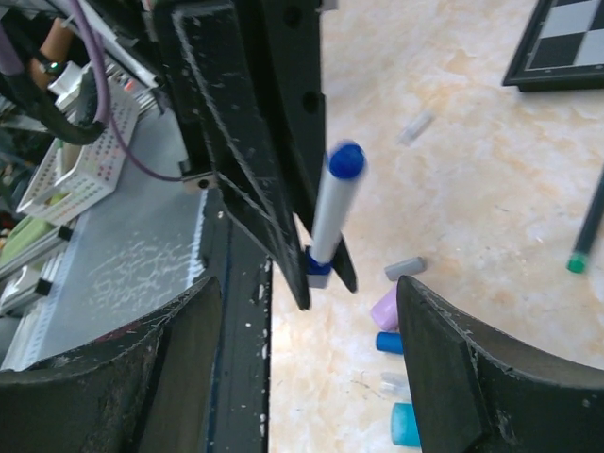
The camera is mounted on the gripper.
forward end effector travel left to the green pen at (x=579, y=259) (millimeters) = 72
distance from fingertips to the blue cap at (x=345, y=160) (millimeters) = 67
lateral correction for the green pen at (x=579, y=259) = right
